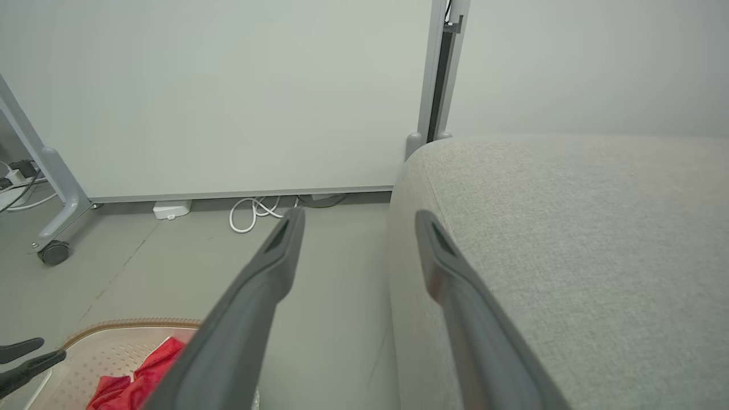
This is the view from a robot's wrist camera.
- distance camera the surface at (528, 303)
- 199 mm.
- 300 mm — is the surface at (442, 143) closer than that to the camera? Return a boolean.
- False
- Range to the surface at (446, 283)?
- 75 mm.
